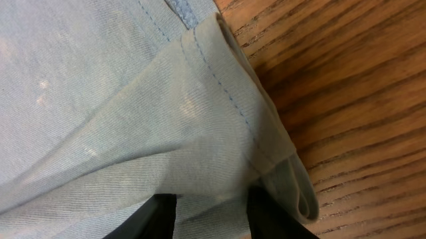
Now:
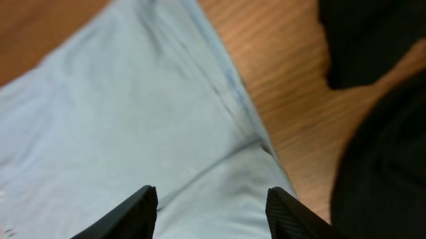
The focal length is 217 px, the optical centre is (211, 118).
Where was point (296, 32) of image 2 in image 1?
out of view
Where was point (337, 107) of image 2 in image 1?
out of view
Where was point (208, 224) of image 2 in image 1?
out of view
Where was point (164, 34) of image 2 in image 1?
out of view
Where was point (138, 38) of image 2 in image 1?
out of view
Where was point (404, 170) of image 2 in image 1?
out of view
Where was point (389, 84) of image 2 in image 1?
out of view
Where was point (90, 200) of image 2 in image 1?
out of view
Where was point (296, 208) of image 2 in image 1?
on the gripper
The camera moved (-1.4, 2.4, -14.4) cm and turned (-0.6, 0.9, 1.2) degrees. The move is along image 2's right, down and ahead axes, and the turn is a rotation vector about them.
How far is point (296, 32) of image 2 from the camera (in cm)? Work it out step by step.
In image 1: out of view, so can't triangulate
Depth by eye ≈ 21.0 cm
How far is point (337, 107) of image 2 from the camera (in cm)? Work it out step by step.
In image 1: out of view, so can't triangulate
Depth by eye ≈ 21.8 cm
